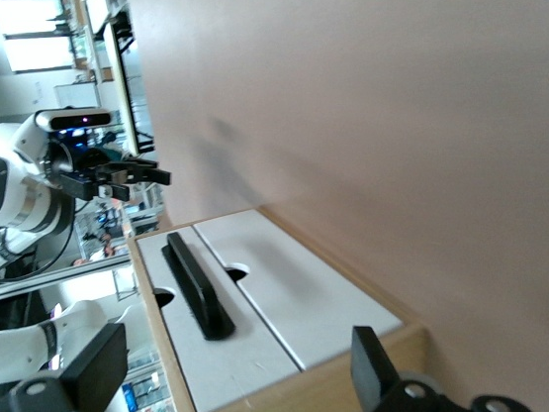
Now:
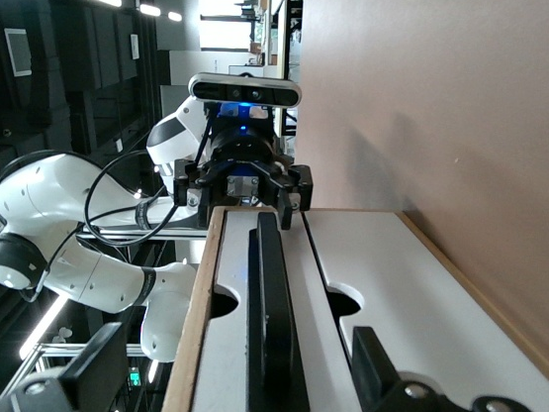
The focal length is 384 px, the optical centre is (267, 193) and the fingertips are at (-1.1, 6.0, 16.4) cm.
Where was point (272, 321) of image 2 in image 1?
[205, 289]
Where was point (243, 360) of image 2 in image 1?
[192, 319]
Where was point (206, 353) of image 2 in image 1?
[168, 324]
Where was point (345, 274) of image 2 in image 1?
[234, 257]
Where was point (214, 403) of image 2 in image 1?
[185, 342]
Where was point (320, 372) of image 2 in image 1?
[234, 310]
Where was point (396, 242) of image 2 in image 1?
[259, 228]
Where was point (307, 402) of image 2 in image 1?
[233, 324]
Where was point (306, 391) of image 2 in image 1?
[230, 320]
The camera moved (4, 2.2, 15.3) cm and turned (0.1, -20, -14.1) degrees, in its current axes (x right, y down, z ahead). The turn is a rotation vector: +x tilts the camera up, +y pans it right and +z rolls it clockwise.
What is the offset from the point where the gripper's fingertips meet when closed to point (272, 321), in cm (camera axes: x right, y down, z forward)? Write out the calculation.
In image 1: (205, 289)
Lens distortion: small
With the camera's turn undone = (205, 289) rotated by (-0.1, 20, 14.1) degrees = (317, 288)
Parallax in x = 317 - 272 = 45 px
Pixels from centre = 317 - 267 = 50 px
Depth = (focal length * move right - pixels from centre * move ahead) / parallax = (384 * 4 - 50 * 15.3) / 45 = (1536 - 765) / 45 = 771 / 45 = 17.1 cm
Right of the camera = (x - centre x) * depth / focal length = (272 - 267) * 17.1 / 384 = 0.2 cm
Down from the camera = (y - centre y) * depth / focal length = (321 - 193) * 17.1 / 384 = 5.7 cm
Offset = (right, down, depth) - fingertips = (0.2, 5.7, 17.1) - (-1.1, 6.0, 16.4) = (1.3, -0.3, 0.7) cm
Between the fingers? maybe
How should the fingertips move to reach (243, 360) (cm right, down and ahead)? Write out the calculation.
In image 1: (192, 319)
Lens distortion: small
With the camera's turn undone = (192, 319) rotated by (-0.1, 20, 14.1) degrees = (298, 312)
Parallax in x = 298 - 243 = 55 px
Pixels from centre = 298 - 267 = 31 px
Depth = (focal length * move right - pixels from centre * move ahead) / parallax = (384 * 4 - 31 * 15.3) / 55 = (1536 - 474.3) / 55 = 1061.7 / 55 = 19.3 cm
Right of the camera = (x - centre x) * depth / focal length = (243 - 267) * 19.3 / 384 = -1.2 cm
Down from the camera = (y - centre y) * depth / focal length = (360 - 193) * 19.3 / 384 = 8.4 cm
Offset = (right, down, depth) - fingertips = (-1.2, 8.4, 19.3) - (-1.1, 6.0, 16.4) = (-0.1, 2.4, 2.9) cm
Between the fingers? no
